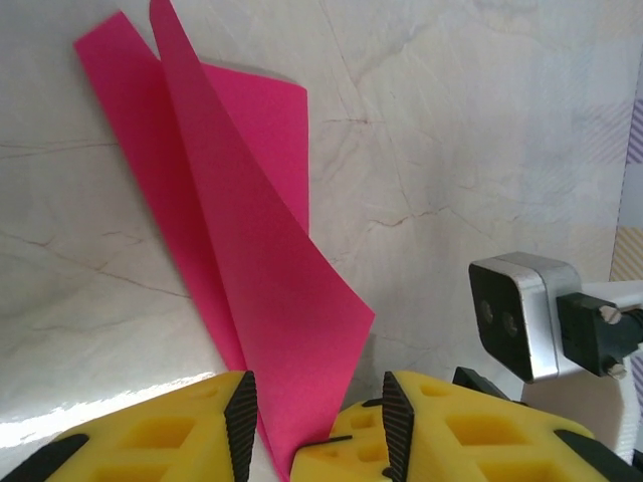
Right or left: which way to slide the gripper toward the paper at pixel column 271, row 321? left
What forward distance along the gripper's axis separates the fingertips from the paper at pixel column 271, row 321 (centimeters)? 4
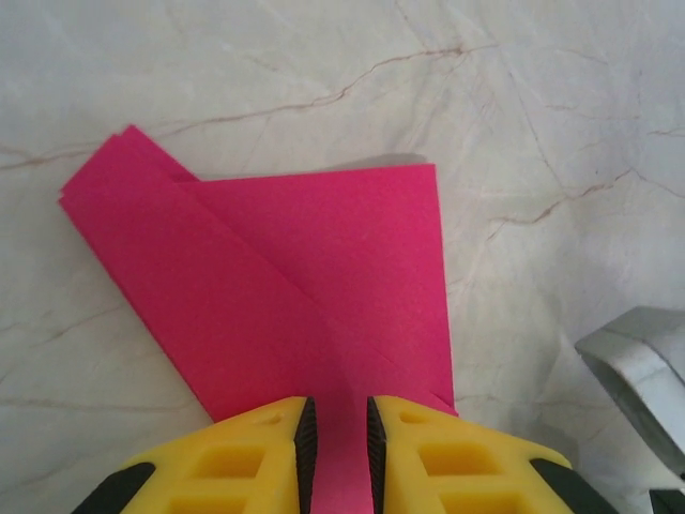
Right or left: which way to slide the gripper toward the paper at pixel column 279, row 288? left
